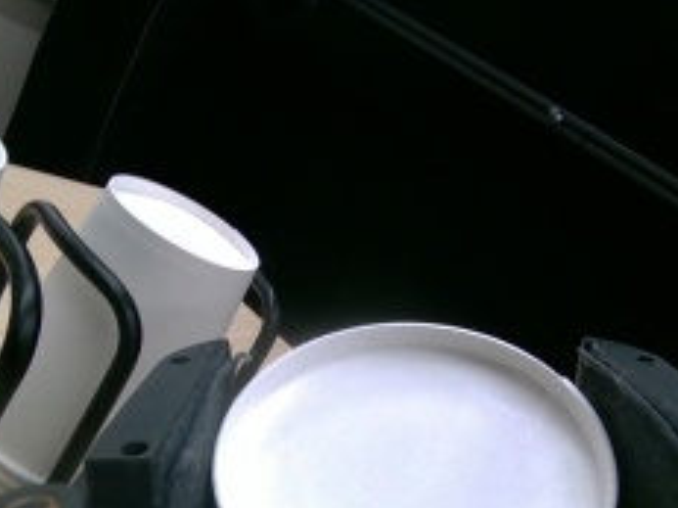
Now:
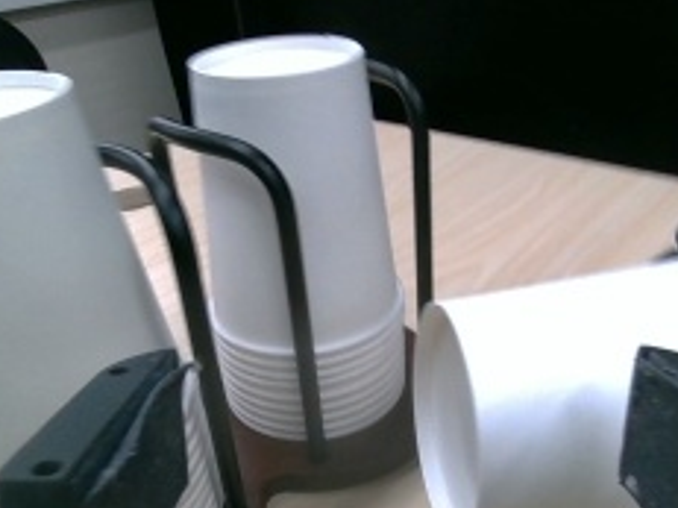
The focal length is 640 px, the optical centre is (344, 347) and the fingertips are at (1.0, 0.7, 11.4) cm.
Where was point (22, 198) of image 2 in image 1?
out of view
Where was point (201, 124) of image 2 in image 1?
[85, 237]
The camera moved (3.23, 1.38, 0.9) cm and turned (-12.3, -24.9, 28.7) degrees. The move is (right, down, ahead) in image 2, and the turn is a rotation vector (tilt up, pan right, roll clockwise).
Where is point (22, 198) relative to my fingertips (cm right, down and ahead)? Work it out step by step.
Match in image 1: out of view, so can't triangulate
Estimated depth: about 13.3 cm
Right of the camera = (x - centre x) * depth / focal length = (22 - 344) * 13.3 / 640 = -6.7 cm
Down from the camera = (y - centre y) * depth / focal length = (198 - 347) * 13.3 / 640 = -3.1 cm
Offset = (right, down, depth) - fingertips = (-6.7, -3.1, 13.3) - (1.0, 0.7, 11.4) = (-7.7, -3.8, 1.9) cm
Between the fingers? no
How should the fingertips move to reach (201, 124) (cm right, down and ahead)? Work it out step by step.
Match in image 1: (85, 237)
Lens distortion: small
Corrected for the turn = (85, 237) rotated by (12.3, 24.9, -28.7) degrees = (309, 176)
Disparity in x = 309 - 201 = 108 px
Pixels from centre = 309 - 344 = -35 px
Depth = (focal length * move right - pixels from centre * move ahead) / disparity = (640 * 3.23 - (-35) * 0.9) / 108 = (2067.2 - (-31.5)) / 108 = 2098.7 / 108 = 19.4 cm
Right of the camera = (x - centre x) * depth / focal length = (201 - 344) * 19.4 / 640 = -4.3 cm
Down from the camera = (y - centre y) * depth / focal length = (124 - 347) * 19.4 / 640 = -6.8 cm
Offset = (right, down, depth) - fingertips = (-4.3, -6.8, 19.4) - (1.0, 0.7, 11.4) = (-5.3, -7.5, 8.0) cm
Between the fingers? no
